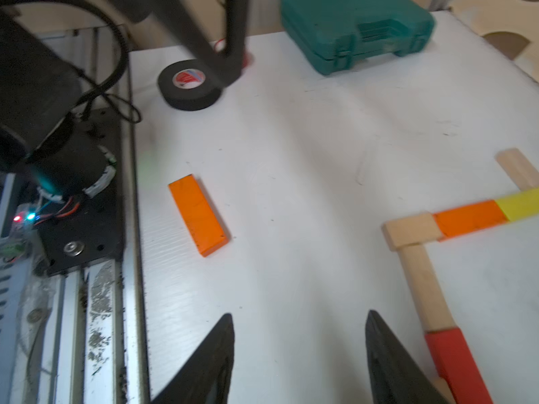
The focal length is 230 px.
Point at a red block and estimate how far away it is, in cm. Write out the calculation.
Position in the image: (454, 362)
Endpoints: (441, 376), (474, 362)
Size in the image = sqrt((474 - 441)^2 + (376 - 362)^2) = 36 px
Physical size: about 3.2 cm
Distance = focal length * physical size / size in the image = 230 * 3.2 / 36 = 20.4 cm
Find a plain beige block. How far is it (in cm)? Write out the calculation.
Position in the image: (434, 313)
Endpoints: (411, 293), (438, 283)
Size in the image = sqrt((438 - 411)^2 + (293 - 283)^2) = 29 px
Physical size: about 2.9 cm
Distance = focal length * physical size / size in the image = 230 * 2.9 / 29 = 23.0 cm
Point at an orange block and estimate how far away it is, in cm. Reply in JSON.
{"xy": [207, 232], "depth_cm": 24.0}
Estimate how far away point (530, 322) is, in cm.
23.0
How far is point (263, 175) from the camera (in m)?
0.289
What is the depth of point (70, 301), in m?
0.206
